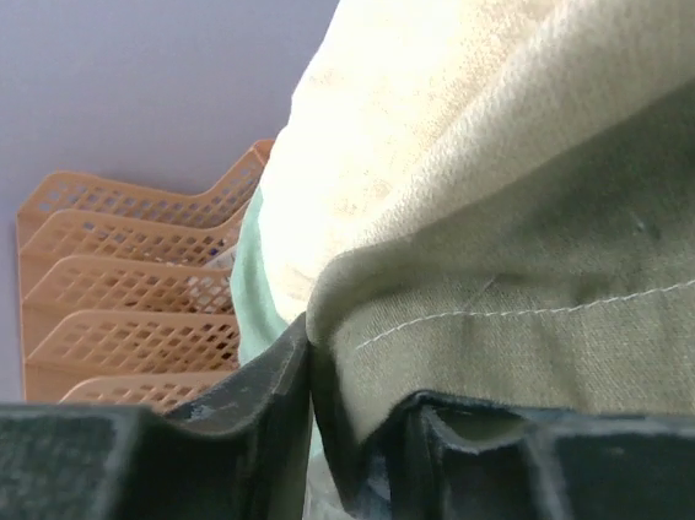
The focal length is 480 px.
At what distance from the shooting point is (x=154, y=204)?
0.686 meters

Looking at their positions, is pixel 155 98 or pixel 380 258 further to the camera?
pixel 155 98

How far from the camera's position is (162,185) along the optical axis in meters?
0.734

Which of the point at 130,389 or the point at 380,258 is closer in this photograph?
the point at 380,258

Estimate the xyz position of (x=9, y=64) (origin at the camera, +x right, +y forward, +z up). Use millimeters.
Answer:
(-380, 540, 220)

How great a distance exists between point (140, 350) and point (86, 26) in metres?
0.376

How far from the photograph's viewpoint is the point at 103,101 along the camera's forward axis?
0.613 meters

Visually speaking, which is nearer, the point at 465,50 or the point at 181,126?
the point at 465,50

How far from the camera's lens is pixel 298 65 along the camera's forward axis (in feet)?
2.353

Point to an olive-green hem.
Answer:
(538, 336)

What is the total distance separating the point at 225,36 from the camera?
63.7 cm

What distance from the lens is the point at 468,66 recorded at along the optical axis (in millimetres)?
115

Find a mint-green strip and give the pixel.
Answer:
(253, 299)

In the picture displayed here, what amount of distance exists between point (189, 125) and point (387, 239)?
652mm

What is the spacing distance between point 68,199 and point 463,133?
0.653 m

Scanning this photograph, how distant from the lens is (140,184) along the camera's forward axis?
2.342ft

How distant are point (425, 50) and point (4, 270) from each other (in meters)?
0.588

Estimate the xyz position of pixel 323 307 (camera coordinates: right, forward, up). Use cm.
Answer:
(-0.6, 12.1, -1.2)

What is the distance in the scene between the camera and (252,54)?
0.670 m
